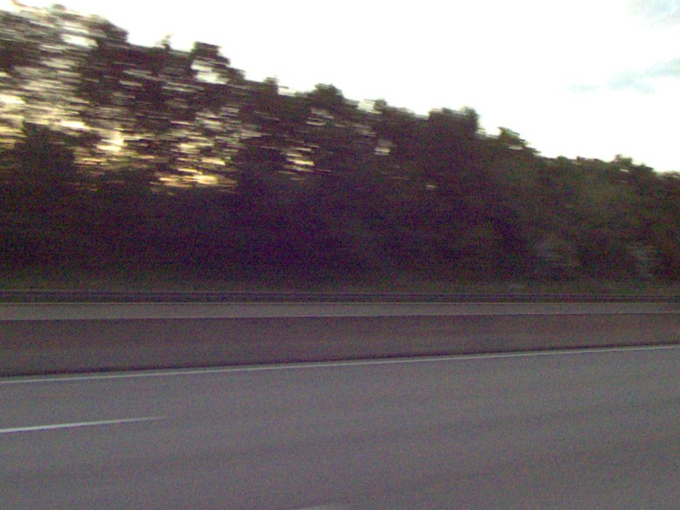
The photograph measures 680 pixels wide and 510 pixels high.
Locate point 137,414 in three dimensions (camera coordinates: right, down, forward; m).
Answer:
(-2.25, 1.71, 7.94)

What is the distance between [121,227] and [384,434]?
1267 inches

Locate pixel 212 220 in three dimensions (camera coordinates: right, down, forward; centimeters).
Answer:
(-688, -179, 3907)

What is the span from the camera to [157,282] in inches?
1437

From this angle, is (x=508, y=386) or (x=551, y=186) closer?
(x=508, y=386)

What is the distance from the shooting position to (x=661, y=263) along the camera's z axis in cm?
6612

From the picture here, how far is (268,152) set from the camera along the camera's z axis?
49703mm

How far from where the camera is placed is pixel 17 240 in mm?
34040

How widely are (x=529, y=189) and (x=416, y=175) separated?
32.3ft

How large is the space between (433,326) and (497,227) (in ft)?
132

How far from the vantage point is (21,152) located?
116 feet

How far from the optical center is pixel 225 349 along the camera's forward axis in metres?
12.9

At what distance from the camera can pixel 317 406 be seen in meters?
8.74

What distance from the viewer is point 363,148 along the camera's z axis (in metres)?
45.7

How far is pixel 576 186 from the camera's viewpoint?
6417cm

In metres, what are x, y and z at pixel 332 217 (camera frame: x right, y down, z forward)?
(-0.50, -2.13, 44.14)

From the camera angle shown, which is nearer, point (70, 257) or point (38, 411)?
point (38, 411)

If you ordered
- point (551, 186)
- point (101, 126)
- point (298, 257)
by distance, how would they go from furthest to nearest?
point (551, 186), point (298, 257), point (101, 126)

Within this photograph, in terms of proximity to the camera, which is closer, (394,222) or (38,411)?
(38,411)

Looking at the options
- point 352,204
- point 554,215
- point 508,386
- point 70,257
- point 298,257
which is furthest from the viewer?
point 554,215

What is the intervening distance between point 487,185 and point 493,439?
4580 cm

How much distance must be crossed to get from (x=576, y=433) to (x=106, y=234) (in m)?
32.7

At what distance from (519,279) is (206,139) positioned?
2445 centimetres
